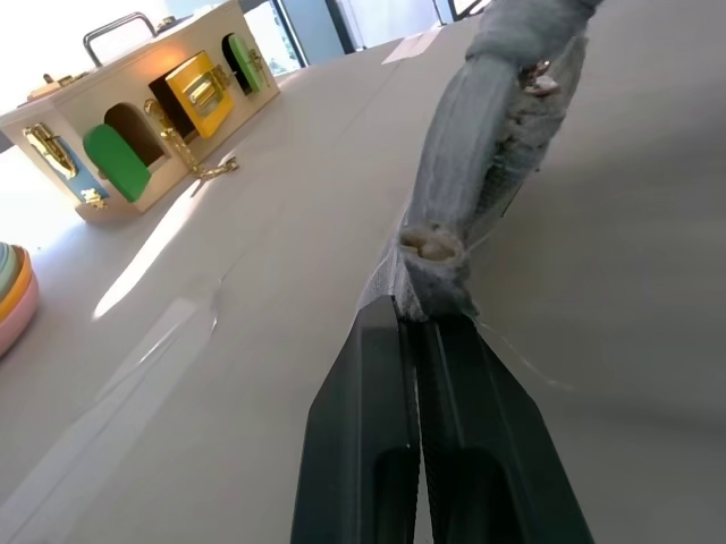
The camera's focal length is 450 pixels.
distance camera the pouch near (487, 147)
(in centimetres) 7.3 centimetres
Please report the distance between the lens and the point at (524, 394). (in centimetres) 6.6 centimetres
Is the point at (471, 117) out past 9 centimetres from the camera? no
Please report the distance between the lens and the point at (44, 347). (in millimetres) 328 millimetres
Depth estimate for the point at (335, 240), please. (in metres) 0.288 metres
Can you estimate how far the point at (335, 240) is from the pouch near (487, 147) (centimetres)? 21.9 centimetres
